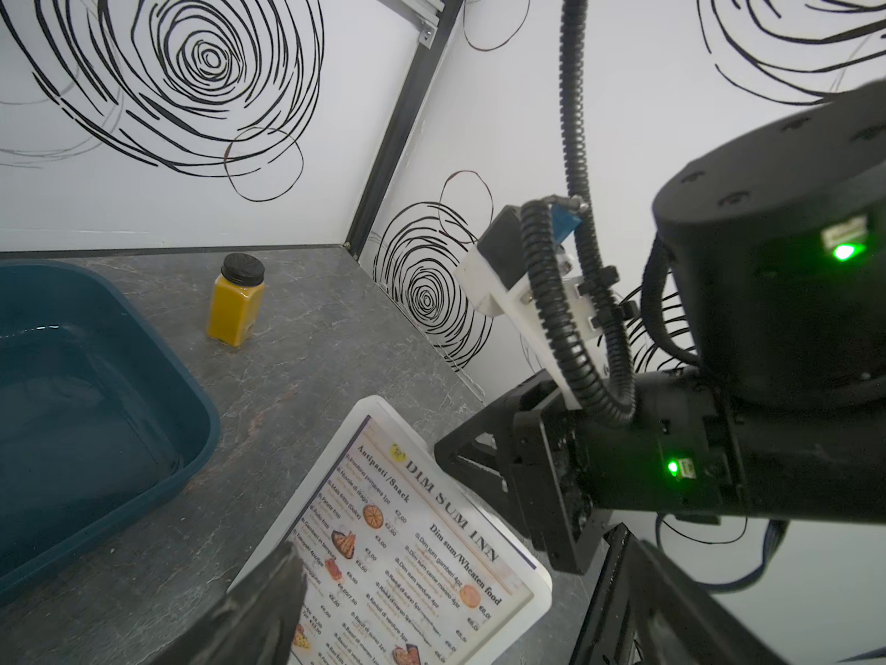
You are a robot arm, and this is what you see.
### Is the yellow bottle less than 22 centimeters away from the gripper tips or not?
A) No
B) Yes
A

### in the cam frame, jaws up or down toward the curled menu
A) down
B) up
A

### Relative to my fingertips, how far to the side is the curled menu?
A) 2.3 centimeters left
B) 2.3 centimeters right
A

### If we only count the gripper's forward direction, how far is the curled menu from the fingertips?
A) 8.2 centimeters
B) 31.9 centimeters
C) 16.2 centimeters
A

